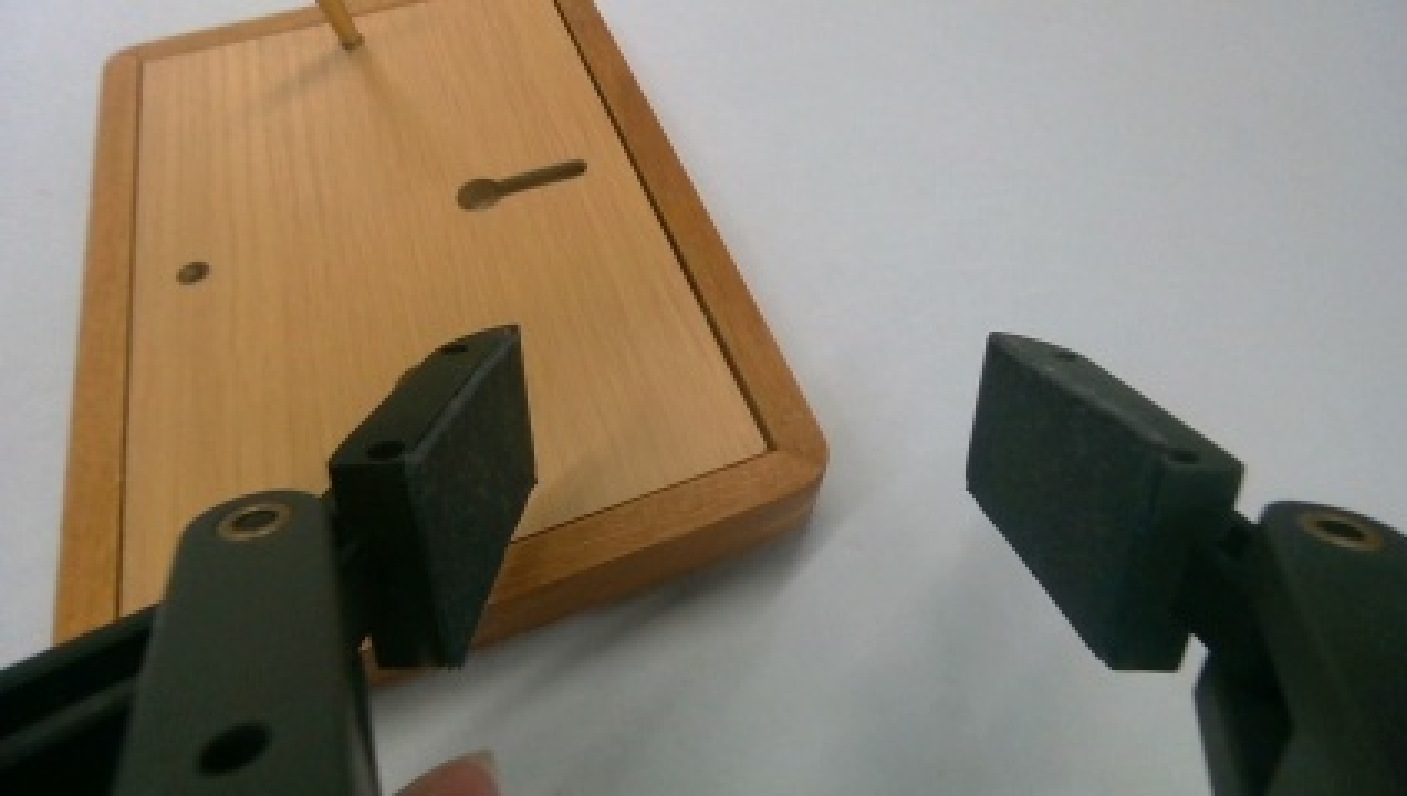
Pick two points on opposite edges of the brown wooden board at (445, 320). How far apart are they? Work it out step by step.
True span ≈ 14.7 cm
Edges: (84, 320), (761, 320)
Span in pixels = 761 - 84 = 677 px
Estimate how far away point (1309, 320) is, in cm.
15.7
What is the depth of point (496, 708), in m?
0.118
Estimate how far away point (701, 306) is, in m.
0.155
